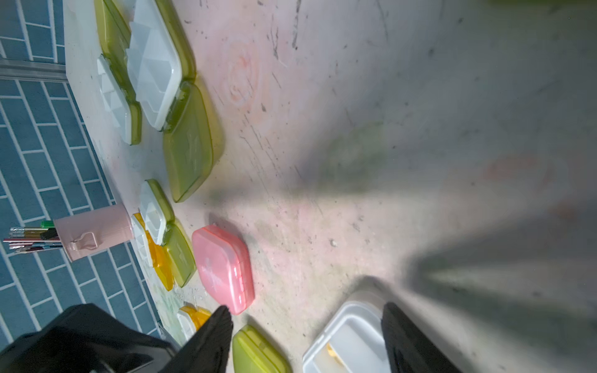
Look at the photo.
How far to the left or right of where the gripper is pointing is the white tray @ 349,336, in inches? Probably 1.1in right.
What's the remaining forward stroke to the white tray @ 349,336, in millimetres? About 11mm along the axis.
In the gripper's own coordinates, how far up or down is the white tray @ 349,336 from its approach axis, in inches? Move 1.4in down.
